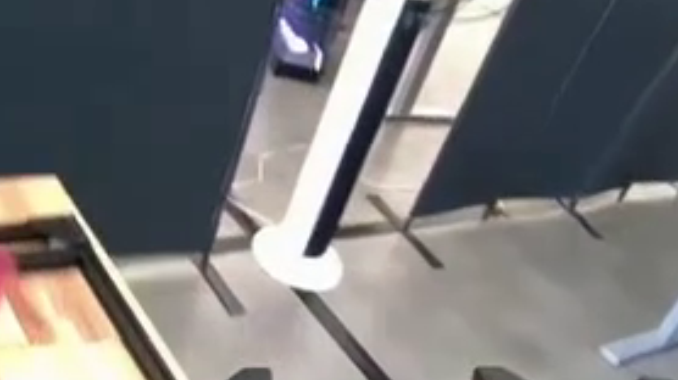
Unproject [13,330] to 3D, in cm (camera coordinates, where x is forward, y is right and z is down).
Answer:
(81.4, -34.5, 14.8)

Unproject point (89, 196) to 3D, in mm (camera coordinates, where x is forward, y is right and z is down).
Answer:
(2027, -645, 17)

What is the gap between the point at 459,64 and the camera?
3.868 metres

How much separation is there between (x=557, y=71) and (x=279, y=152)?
1.083 meters

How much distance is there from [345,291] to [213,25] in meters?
0.982

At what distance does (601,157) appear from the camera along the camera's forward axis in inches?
134.13

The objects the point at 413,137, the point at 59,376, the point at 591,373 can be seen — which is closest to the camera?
the point at 59,376

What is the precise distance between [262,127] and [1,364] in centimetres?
260.1

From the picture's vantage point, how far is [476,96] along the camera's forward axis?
2.802 metres

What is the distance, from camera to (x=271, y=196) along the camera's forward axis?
287.0cm

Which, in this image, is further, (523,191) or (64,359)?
(523,191)

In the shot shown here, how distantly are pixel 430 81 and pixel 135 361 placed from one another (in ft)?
10.743

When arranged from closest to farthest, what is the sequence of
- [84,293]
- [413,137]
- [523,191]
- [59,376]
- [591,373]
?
[59,376]
[84,293]
[591,373]
[523,191]
[413,137]

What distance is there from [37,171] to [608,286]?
2291 mm

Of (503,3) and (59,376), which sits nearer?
(59,376)

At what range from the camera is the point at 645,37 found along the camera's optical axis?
3.084 m

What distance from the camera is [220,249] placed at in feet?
8.170

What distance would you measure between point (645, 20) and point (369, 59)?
1.320m

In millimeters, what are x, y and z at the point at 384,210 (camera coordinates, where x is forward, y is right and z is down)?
(3081, 169, 85)

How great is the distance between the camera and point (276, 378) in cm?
205.5

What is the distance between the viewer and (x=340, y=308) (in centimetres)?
245.3

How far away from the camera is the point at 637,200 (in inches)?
162.68

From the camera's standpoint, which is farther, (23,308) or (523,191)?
(523,191)
